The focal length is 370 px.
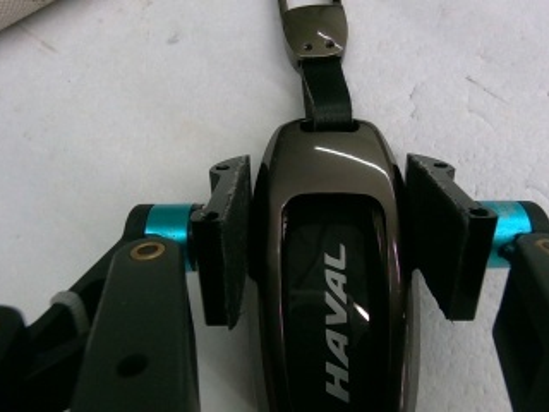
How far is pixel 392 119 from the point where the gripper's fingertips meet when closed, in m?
0.04

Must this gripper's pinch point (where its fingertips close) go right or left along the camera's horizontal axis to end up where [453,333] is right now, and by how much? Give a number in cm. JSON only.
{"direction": "right", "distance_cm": 3.2}

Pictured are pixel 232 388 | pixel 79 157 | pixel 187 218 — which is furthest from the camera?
pixel 79 157

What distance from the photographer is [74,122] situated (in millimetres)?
123

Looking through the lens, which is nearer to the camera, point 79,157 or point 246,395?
point 246,395

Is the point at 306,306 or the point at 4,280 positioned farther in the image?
the point at 4,280

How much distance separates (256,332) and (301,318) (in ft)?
0.04

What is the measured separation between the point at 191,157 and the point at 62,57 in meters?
0.06

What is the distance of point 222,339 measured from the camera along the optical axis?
101 millimetres

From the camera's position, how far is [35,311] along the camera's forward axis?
4.20 inches

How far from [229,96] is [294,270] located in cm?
6.6

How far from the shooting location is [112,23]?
13.3 centimetres

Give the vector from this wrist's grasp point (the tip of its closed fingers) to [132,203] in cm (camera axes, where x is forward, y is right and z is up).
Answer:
(0.2, -5.8, 0.7)

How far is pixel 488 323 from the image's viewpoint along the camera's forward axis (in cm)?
9.7

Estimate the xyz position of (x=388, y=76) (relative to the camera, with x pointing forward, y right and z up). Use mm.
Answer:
(120, 38, 42)

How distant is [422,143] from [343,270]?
55 millimetres

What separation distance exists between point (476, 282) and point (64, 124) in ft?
0.41

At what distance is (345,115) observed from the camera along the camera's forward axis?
0.10 metres

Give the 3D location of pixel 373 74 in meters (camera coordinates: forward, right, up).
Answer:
(0.120, 0.033, 0.043)

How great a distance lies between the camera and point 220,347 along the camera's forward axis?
0.333ft

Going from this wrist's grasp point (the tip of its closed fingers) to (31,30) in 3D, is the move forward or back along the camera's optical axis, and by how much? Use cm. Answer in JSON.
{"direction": "forward", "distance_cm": 2.2}

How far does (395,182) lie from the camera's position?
0.09 metres

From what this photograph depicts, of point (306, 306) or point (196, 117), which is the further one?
point (196, 117)

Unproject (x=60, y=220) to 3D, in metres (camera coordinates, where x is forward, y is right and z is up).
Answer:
(0.114, -0.063, -0.004)

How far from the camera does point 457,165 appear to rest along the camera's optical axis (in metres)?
0.11

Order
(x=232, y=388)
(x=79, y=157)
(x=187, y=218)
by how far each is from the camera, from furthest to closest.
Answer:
(x=79, y=157) → (x=232, y=388) → (x=187, y=218)
